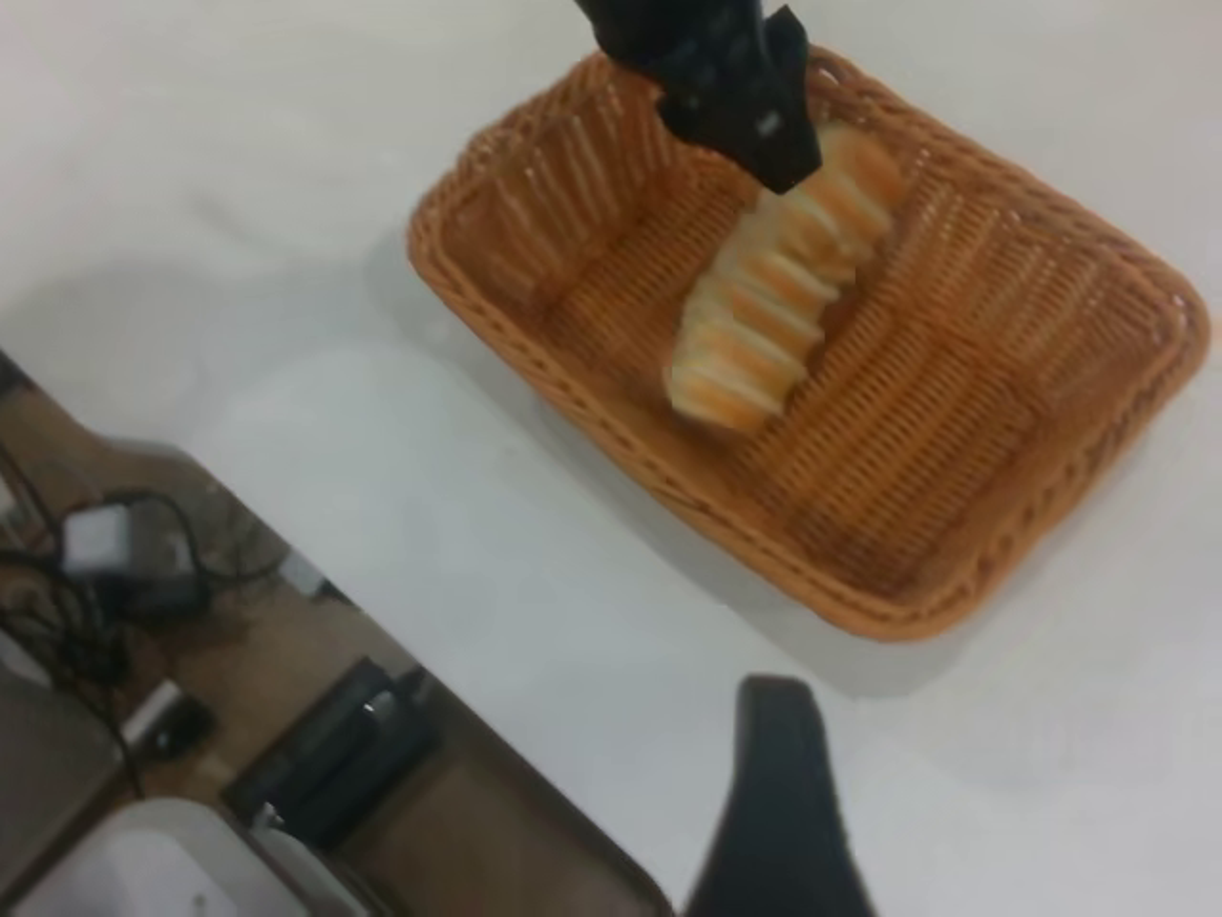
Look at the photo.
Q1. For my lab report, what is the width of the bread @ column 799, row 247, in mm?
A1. It's about 53 millimetres across.

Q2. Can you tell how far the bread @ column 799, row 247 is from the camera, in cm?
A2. I'd say 49.6 centimetres.

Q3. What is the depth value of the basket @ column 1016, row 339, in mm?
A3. I'd estimate 519 millimetres.

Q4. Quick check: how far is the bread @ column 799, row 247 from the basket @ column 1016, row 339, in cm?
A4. Estimated: 10.9 centimetres.

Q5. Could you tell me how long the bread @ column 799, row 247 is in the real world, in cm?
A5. Roughly 14.6 centimetres.

